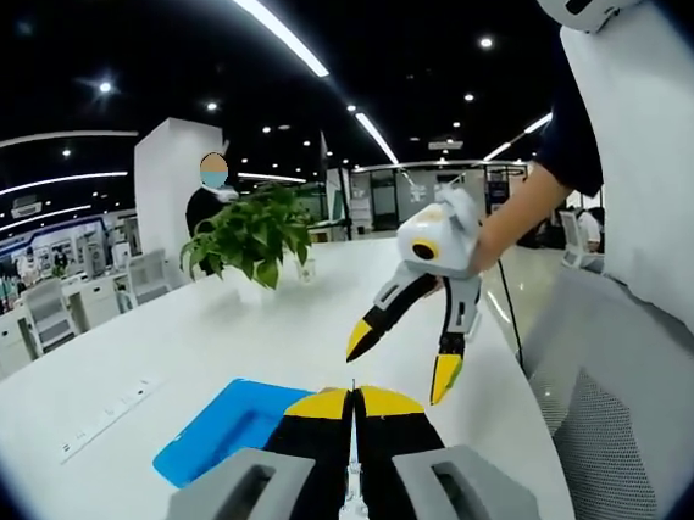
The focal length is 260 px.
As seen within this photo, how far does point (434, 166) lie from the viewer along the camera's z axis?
5.274m

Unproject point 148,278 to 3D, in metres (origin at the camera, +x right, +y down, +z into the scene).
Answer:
(-2.050, 0.159, 2.069)

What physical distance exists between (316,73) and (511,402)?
9.915 feet

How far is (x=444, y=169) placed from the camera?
5247mm

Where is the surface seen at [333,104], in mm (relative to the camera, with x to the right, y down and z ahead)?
(-225, -2518, 3602)

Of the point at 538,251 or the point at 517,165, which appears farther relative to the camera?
the point at 517,165

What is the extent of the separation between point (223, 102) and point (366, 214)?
149.65 inches

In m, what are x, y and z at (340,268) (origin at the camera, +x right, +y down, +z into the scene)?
(-0.025, 0.034, 1.043)

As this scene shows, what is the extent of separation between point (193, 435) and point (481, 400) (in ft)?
1.103

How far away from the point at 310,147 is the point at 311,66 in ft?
9.785

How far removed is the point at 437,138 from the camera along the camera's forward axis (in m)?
5.069

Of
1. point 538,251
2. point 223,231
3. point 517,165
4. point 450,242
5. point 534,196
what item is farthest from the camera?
point 517,165

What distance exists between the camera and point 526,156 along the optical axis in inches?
190.94

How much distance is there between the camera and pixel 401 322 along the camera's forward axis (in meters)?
0.509

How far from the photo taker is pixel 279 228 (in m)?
0.642

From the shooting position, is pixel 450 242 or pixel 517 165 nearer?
pixel 450 242

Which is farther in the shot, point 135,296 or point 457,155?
point 457,155

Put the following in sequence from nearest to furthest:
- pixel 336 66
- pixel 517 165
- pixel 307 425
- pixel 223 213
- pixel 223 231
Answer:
pixel 307 425
pixel 223 231
pixel 223 213
pixel 336 66
pixel 517 165

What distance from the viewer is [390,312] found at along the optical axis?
10.67 inches

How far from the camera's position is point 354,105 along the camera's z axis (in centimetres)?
367.6

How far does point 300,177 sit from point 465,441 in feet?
18.800

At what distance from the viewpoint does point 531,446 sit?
158 millimetres

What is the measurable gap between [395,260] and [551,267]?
3.890 m
